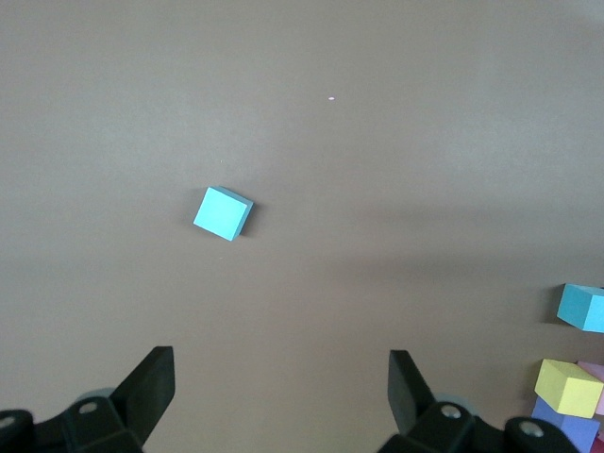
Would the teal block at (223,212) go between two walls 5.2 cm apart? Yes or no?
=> no
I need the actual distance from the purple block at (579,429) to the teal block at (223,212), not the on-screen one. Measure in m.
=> around 0.669 m
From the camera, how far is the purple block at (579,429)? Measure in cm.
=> around 59.2 cm
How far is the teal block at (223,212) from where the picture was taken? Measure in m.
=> around 0.532 m
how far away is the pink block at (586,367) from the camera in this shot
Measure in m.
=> around 0.610 m
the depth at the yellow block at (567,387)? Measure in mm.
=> around 572 mm
